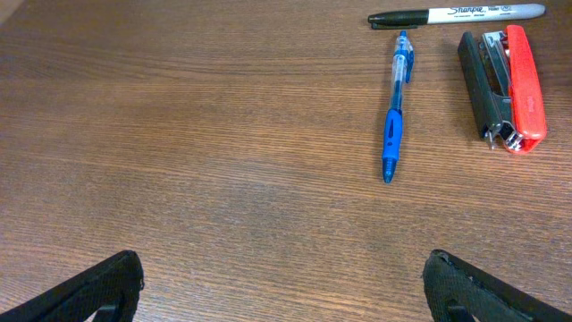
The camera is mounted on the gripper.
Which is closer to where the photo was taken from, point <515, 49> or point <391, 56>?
Point <515, 49>, I think.
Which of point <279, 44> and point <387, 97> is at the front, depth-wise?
Point <387, 97>, it seems.
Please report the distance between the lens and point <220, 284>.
Somewhere near 0.187 m.
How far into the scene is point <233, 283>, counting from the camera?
I'd say 0.185 m.
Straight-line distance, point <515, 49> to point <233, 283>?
0.253 m
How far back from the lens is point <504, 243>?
Depth: 0.167 m.
